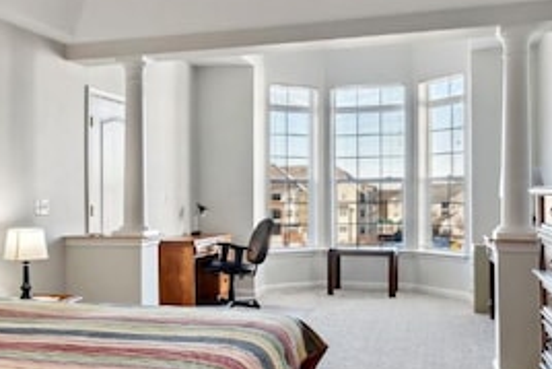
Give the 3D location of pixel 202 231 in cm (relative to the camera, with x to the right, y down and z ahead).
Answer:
(-91, 57, 857)

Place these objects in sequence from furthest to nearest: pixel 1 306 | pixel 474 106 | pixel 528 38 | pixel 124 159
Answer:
1. pixel 474 106
2. pixel 124 159
3. pixel 528 38
4. pixel 1 306

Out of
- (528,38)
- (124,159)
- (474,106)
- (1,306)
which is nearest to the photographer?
(1,306)

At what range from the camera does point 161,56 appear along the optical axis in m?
5.48

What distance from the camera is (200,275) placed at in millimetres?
7452

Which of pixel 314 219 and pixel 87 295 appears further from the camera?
pixel 314 219

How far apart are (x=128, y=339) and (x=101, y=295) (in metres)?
3.09

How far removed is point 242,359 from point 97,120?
13.4 ft

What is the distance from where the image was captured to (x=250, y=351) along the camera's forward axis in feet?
8.45

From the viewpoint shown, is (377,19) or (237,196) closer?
(377,19)

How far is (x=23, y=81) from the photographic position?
193 inches

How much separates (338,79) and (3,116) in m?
5.29

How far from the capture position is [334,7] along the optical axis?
4895 millimetres

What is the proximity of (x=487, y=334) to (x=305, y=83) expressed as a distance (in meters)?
3.90

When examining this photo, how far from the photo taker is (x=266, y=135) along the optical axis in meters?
8.83

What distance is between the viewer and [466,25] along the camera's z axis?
16.1 feet

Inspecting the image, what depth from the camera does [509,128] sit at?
5012 millimetres

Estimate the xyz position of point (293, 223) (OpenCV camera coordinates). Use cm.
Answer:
(19, 48, 903)

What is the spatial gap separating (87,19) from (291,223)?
452 cm

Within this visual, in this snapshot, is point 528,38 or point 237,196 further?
point 237,196

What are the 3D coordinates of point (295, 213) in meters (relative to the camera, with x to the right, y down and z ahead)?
(0.21, 0.35, 9.04)

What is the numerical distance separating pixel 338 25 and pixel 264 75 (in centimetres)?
370

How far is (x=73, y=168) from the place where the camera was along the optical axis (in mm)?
5643
